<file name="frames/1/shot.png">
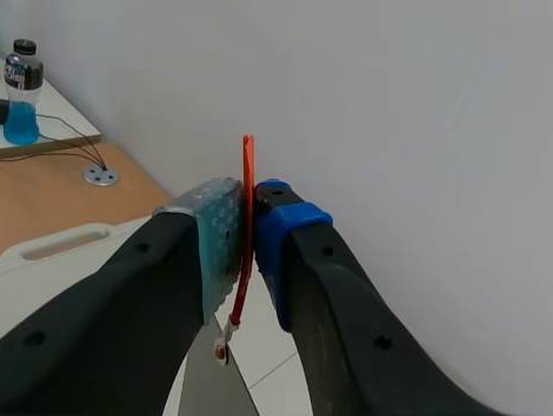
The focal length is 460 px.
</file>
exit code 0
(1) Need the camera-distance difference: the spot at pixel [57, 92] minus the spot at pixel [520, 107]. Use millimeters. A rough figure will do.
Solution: 674 millimeters
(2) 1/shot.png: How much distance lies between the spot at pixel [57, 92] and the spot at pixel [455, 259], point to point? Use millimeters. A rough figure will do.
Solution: 1084 millimeters
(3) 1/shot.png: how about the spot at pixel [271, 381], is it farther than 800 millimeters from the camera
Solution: no
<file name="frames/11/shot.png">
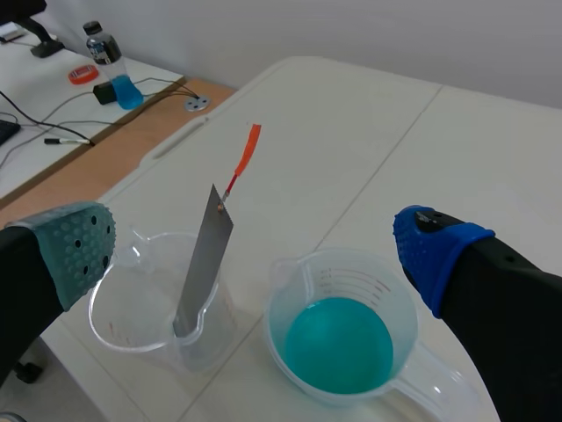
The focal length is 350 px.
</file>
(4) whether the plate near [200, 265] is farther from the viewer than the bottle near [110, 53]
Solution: no
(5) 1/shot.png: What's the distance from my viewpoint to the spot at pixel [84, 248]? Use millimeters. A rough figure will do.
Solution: 554 millimeters
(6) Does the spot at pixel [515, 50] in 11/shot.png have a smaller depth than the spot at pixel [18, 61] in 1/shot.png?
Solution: yes
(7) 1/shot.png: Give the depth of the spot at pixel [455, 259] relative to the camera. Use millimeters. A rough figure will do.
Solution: 661 millimeters
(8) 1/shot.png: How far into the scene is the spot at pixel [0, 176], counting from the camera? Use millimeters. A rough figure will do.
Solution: 924 millimeters
